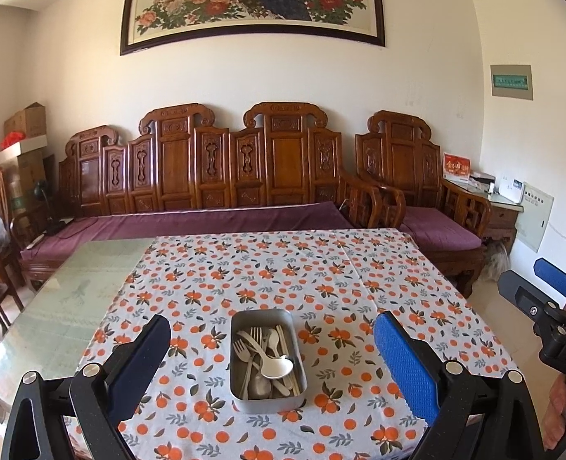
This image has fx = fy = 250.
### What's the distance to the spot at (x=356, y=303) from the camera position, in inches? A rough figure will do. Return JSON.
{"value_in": 24}

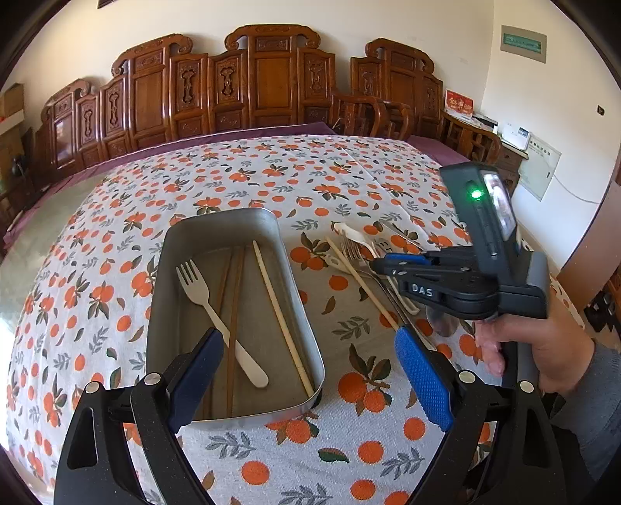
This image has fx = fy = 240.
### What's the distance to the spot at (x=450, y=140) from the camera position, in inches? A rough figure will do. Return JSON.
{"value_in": 49}

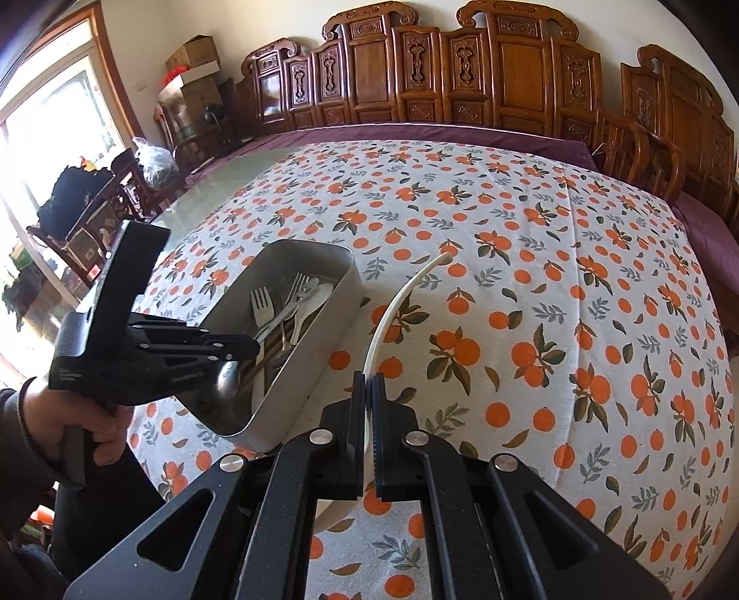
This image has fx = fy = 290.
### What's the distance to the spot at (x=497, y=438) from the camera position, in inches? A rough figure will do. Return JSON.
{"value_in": 7}

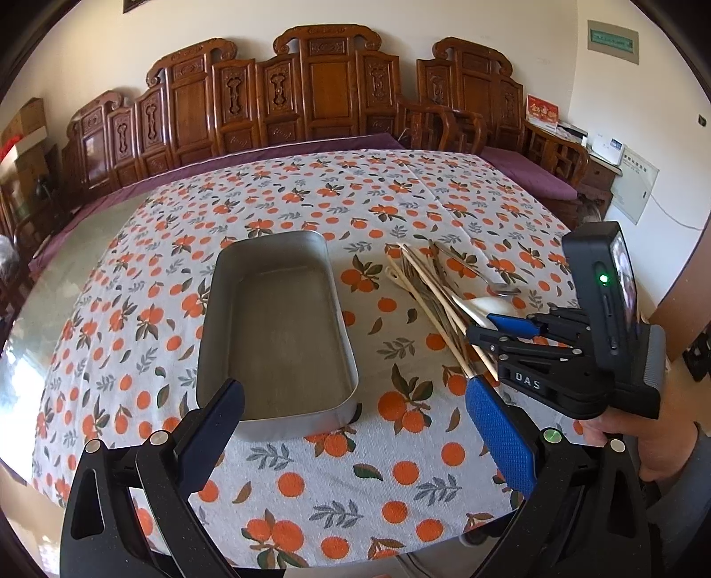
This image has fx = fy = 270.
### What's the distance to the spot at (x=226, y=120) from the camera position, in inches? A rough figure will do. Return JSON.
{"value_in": 40}

